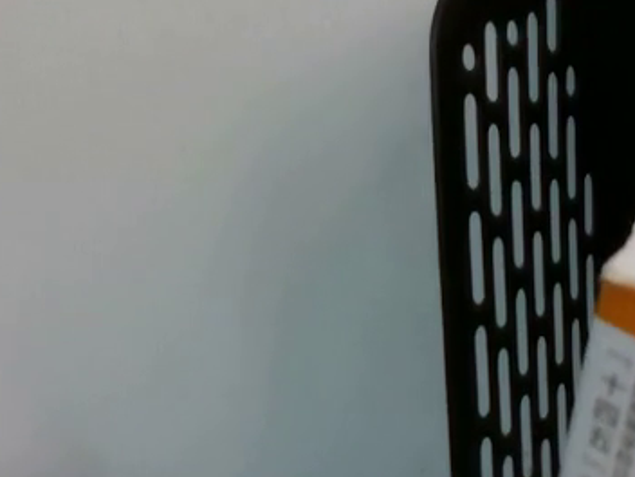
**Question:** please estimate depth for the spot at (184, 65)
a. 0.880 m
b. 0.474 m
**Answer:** b. 0.474 m

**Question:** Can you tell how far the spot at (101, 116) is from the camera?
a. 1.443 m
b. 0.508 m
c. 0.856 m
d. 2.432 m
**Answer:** b. 0.508 m

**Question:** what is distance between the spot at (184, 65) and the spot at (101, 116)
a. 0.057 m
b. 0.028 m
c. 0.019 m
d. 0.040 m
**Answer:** a. 0.057 m

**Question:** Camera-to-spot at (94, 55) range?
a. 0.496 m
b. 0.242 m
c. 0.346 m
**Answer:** a. 0.496 m

